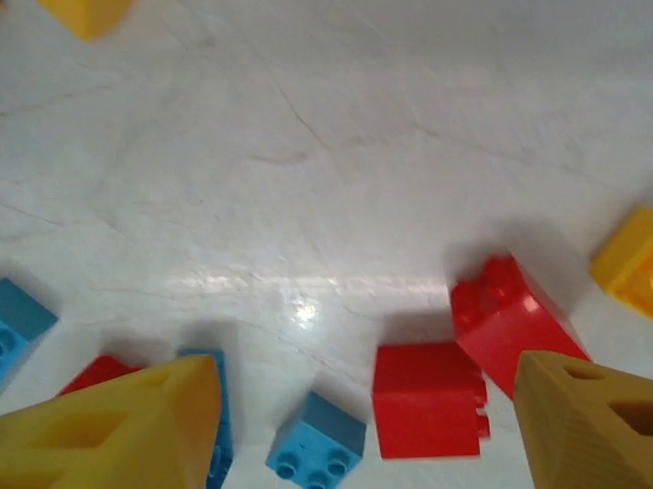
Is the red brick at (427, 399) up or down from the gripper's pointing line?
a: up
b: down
b
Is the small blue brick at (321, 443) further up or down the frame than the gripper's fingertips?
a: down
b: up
a
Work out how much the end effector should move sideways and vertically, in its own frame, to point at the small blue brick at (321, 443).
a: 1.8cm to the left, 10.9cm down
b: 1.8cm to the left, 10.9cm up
a
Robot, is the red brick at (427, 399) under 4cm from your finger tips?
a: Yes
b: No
b
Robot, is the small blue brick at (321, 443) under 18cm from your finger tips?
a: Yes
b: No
a
